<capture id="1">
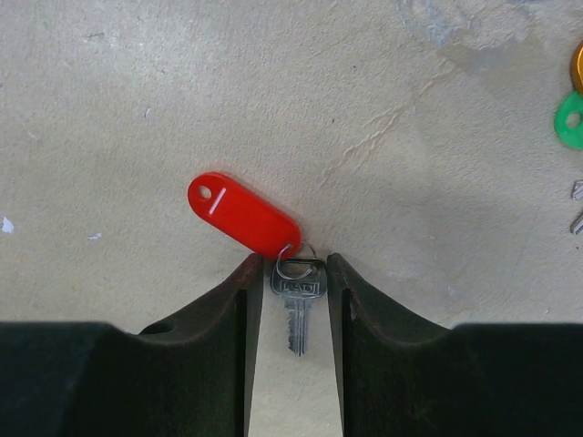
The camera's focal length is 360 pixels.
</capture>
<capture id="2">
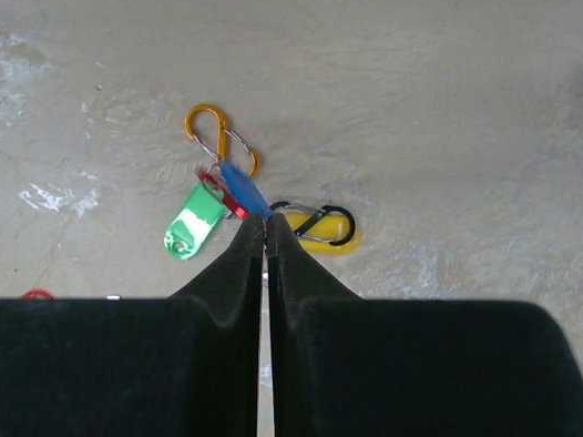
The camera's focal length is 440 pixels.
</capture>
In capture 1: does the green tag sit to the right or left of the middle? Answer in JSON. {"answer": "right"}
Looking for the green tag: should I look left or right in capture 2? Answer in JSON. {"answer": "left"}
